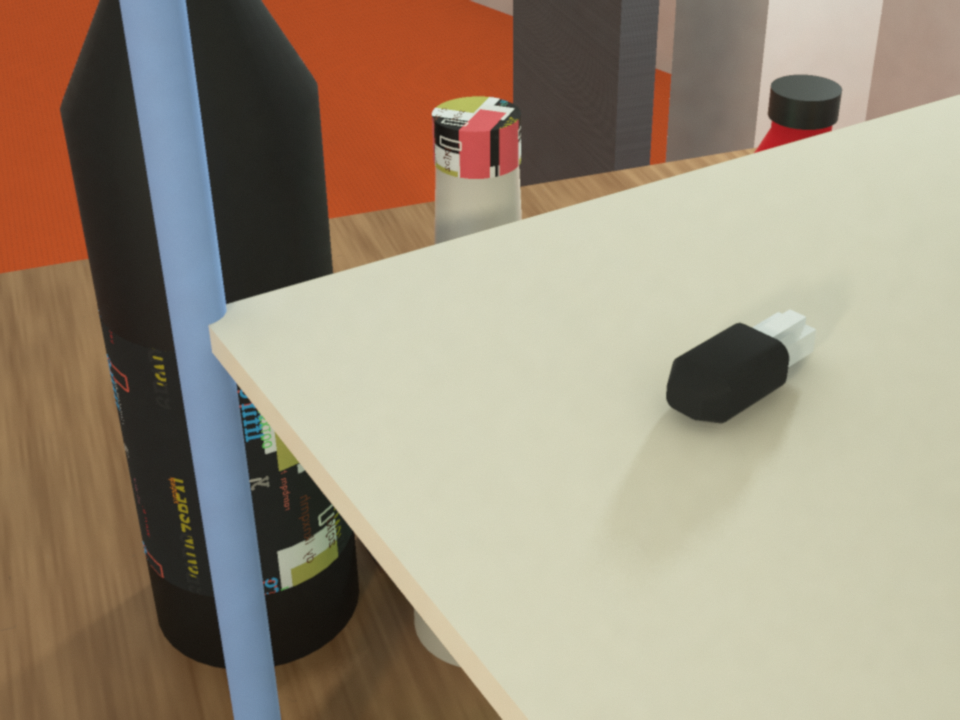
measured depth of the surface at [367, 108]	131 inches
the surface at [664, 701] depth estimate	10 inches
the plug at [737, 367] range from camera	13 inches
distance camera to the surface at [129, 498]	26 inches
